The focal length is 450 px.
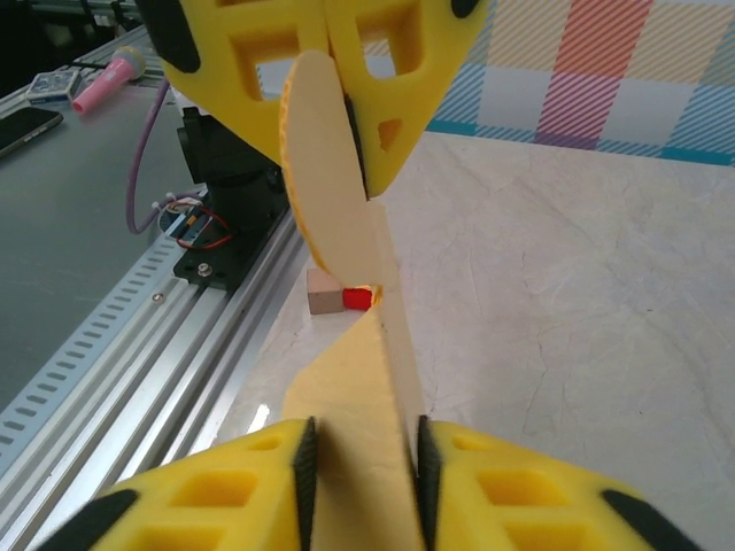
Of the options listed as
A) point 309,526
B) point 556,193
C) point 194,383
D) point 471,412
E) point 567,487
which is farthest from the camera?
point 556,193

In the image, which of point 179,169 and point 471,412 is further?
point 179,169

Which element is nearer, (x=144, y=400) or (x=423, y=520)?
(x=423, y=520)

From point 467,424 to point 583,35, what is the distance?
50.5cm

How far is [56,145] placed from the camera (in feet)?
2.071

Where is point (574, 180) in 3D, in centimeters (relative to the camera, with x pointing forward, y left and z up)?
(54.9, -26.0, 11.8)

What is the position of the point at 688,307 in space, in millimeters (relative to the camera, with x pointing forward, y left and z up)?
(407, -297, -27)

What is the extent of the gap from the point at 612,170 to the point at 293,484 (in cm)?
61.3

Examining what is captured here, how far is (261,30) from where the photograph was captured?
2.65 inches

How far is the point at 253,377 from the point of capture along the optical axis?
1.198 feet

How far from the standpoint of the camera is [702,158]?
62.5cm

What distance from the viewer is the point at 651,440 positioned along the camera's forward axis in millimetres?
322

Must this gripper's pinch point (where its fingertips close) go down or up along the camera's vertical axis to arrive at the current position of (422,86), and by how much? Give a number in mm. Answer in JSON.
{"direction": "up", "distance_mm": 67}

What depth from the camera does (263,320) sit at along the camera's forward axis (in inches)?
16.19

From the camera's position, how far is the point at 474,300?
41.8 centimetres

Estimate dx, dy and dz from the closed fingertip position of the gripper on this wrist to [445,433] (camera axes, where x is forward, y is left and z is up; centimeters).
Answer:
(-1.1, -1.4, 0.7)

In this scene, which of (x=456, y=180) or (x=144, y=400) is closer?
(x=144, y=400)

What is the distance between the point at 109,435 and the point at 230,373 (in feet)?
0.316

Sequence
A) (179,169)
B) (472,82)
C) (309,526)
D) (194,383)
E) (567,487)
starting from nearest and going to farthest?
(567,487) < (309,526) < (194,383) < (179,169) < (472,82)

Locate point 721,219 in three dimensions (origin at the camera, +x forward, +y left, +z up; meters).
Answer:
(0.491, -0.395, 0.063)

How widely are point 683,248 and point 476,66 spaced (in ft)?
1.145

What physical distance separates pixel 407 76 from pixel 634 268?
0.451 meters

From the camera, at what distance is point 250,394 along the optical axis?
355mm

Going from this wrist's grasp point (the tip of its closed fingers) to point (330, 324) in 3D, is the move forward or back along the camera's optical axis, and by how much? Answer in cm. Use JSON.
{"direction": "forward", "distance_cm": 30.8}

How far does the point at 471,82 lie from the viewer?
631 mm

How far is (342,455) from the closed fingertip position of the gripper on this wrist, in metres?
0.006

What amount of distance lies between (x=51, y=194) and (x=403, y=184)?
1.414ft
